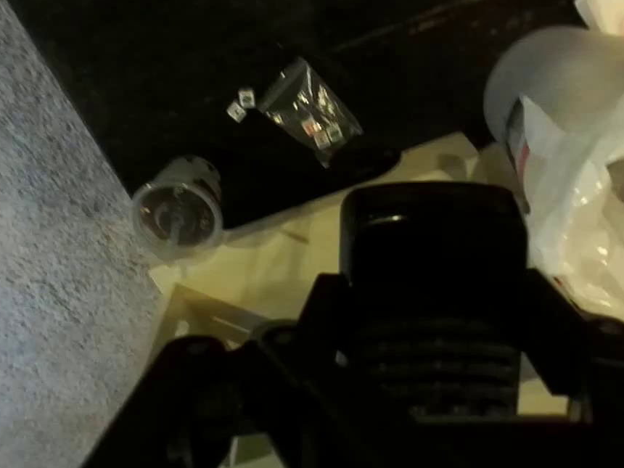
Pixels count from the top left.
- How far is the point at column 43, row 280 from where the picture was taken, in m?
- Somewhere near 1.245 metres.
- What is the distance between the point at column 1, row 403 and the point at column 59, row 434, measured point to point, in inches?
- They're about 6.9 inches apart.
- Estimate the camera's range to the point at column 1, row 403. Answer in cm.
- Estimated at 143.6 centimetres.
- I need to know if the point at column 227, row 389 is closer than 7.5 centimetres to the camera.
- No
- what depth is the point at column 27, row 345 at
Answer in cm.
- 133.7 centimetres, roughly.
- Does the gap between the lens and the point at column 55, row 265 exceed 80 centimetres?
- Yes
